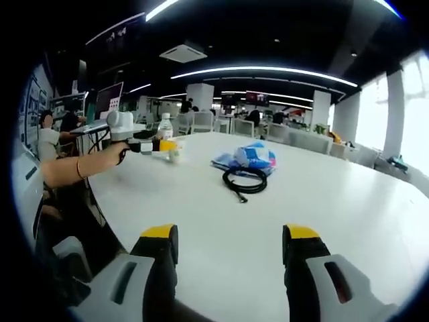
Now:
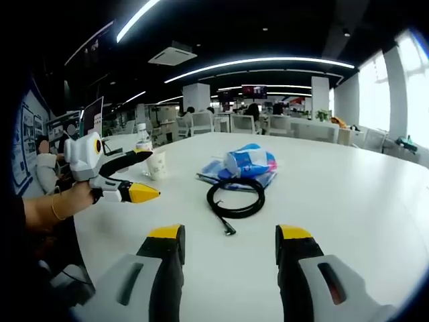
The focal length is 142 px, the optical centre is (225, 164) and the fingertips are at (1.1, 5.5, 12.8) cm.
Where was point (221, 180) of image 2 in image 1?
[232, 168]
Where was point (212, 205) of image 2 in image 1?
[227, 182]
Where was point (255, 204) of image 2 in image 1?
[261, 185]
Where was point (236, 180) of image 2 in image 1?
[244, 168]
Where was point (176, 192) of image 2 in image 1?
[193, 174]
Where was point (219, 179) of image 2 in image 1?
[230, 167]
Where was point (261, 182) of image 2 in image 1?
[264, 171]
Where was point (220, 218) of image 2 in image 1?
[234, 191]
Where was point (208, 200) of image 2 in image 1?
[223, 179]
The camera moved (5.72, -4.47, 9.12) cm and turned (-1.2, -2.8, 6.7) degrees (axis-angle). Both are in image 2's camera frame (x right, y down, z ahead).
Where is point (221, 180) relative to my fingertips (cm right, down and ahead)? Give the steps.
Same point in image 1: (232, 168)
Lens distortion: small
Without the rotation = (232, 168) rotated by (1.2, 2.8, -6.7) degrees = (239, 164)
Parallax in x = 239 − 221 = 18 px
Pixels from centre = 239 − 225 = 14 px
Depth = (focal length × move right − pixels from centre × move ahead) / parallax = (142 × 5.72 − 14 × 9.12) / 18 = (812.24 − 127.68) / 18 = 684.56 / 18 = 38.0 cm
Right of the camera ≈ -1.2 cm
Down from the camera ≈ 4.4 cm
From the fingertips = (right, down, depth) − fingertips = (-1.2, 4.4, 38.0) − (1.1, 5.5, 12.8) = (-2.3, -1.1, 25.2) cm
Between the fingers? no
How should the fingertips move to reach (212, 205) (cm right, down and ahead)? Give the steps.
Same point in image 1: (227, 182)
Lens distortion: small
Without the rotation = (227, 182) rotated by (1.2, 2.8, -6.7) degrees = (236, 178)
Parallax in y = 178 − 205 = -27 px
Pixels from centre = 178 − 164 = 14 px
Depth = (focal length × move down − pixels from centre × move ahead) / parallax = (142 × (-4.47) − 14 × 9.12) / (-27) = (-634.74 − 127.68) / (-27) = -762.42 / (-27) = 28.2 cm
Right of the camera ≈ -2.8 cm
Down from the camera ≈ 8.5 cm
From the fingertips = (right, down, depth) − fingertips = (-2.8, 8.5, 28.2) − (1.1, 5.5, 12.8) = (-3.9, 3.0, 15.4) cm
Between the fingers? no
